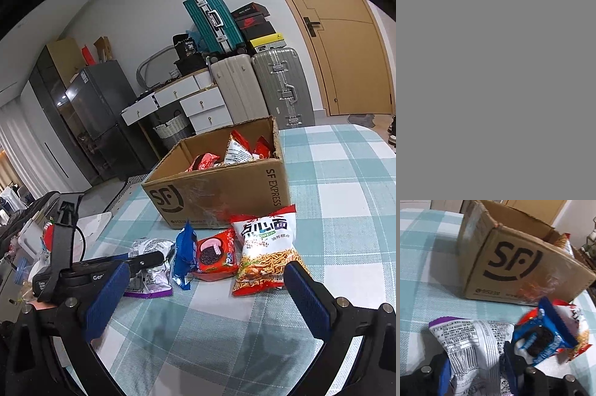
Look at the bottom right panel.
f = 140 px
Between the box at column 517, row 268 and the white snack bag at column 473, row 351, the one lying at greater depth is the box.
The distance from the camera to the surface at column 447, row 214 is 14 in.
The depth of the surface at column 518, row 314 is 8 in.
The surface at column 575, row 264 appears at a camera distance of 6 in.
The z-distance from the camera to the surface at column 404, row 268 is 6 in.
